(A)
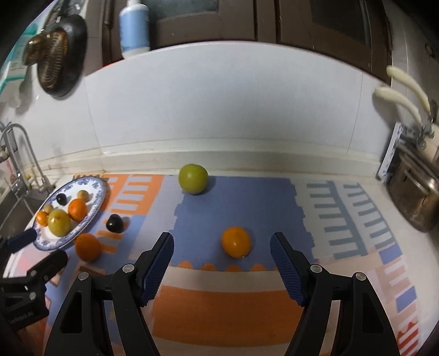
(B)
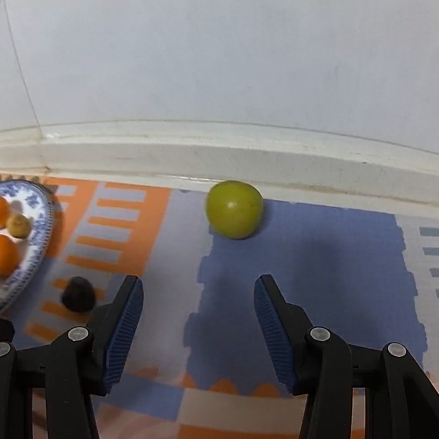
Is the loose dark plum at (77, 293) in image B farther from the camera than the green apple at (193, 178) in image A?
no

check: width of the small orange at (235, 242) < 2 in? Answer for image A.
yes

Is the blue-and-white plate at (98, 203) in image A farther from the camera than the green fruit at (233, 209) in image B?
yes

